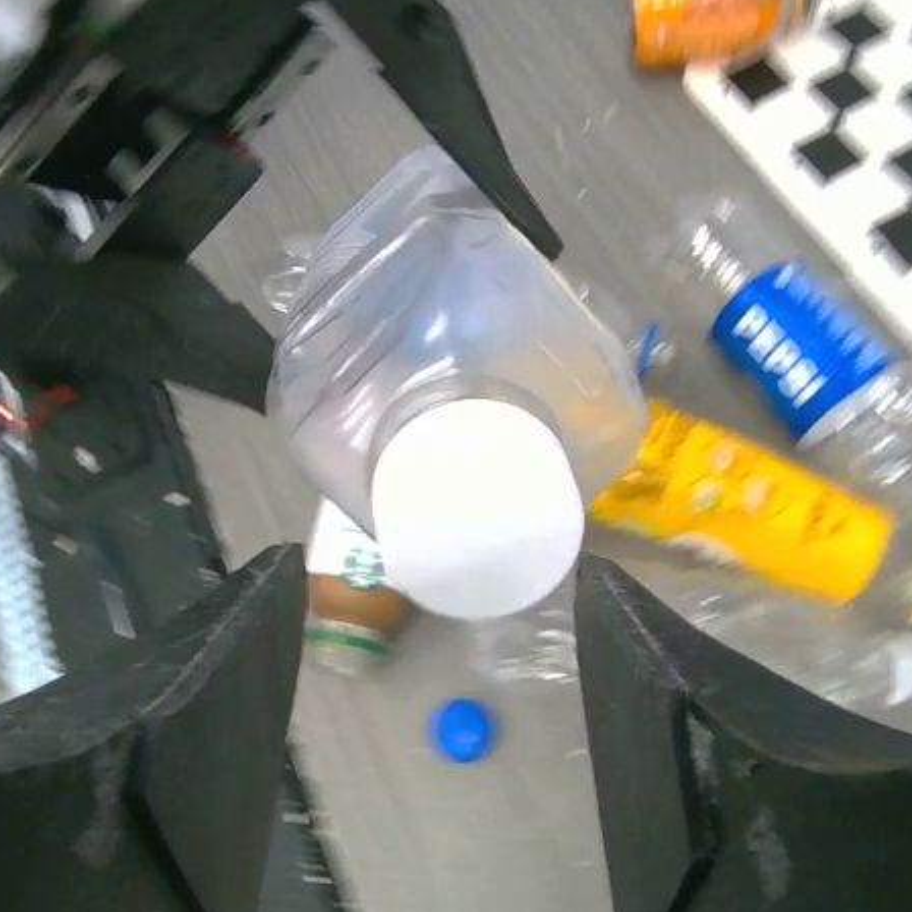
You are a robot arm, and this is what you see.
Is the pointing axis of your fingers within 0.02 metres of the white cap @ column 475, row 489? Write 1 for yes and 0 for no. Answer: 1
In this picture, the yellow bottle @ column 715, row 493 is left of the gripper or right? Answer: right
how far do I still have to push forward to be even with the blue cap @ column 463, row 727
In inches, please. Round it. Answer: ~4 inches
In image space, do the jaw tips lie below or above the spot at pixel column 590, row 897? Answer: above
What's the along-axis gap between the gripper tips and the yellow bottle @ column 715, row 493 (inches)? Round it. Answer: ~6 inches
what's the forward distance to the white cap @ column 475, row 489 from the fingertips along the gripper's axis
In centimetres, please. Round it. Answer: ~2 centimetres
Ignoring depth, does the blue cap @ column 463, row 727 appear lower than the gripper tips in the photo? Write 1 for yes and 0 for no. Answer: 1
